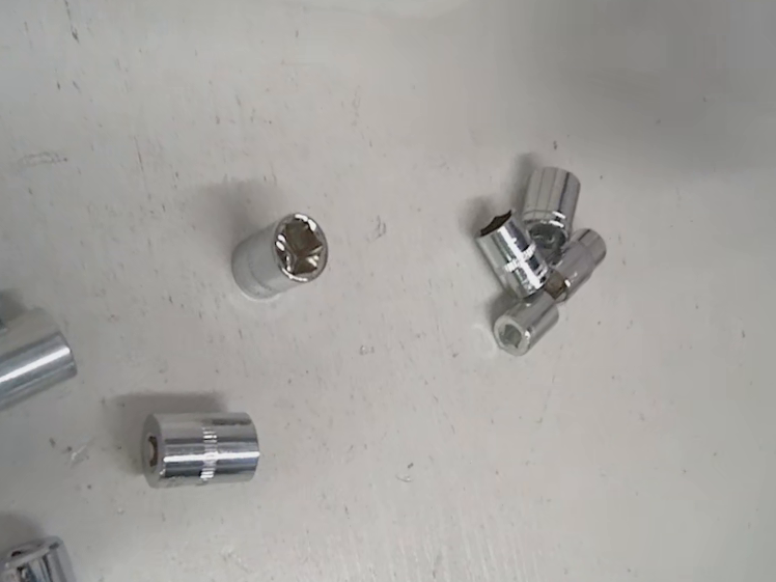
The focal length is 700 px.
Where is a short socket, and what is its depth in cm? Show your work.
Pixel: (284, 257)
Endpoints: (235, 280), (324, 235)
Span in the image = √((324 − 235)² + (280 − 235)²) = 100 px
Physical span ≈ 2.8 cm
Depth = focal length × physical span ÷ span in the image = 700 × 2.8 ÷ 100 = 19.6 cm
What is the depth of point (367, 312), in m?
0.23
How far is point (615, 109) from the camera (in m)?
0.30
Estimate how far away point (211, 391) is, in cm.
19.2
